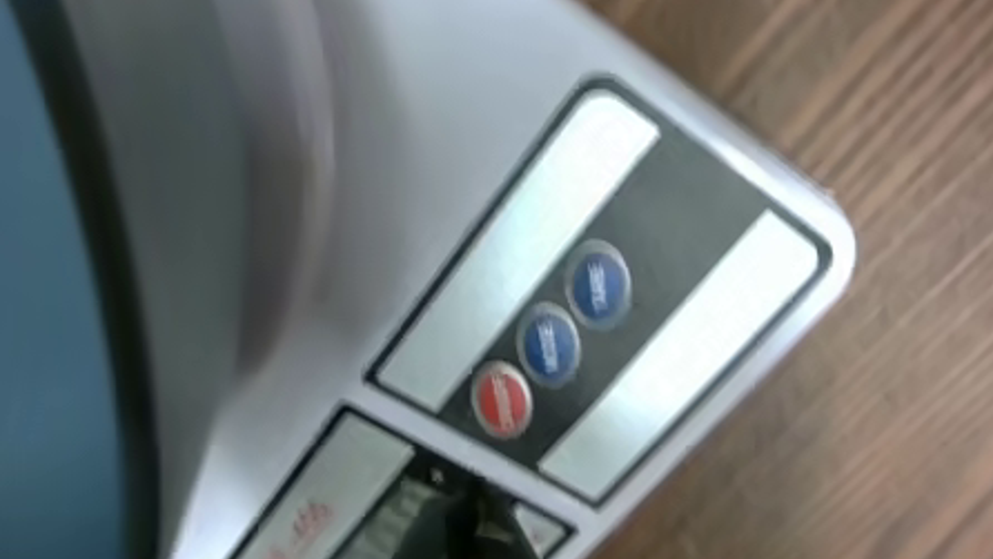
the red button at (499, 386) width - 0.4 inches.
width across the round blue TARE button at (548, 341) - 0.4 inches.
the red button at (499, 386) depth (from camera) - 5.3 inches.
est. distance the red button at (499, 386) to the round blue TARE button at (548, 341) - 0.5 inches.
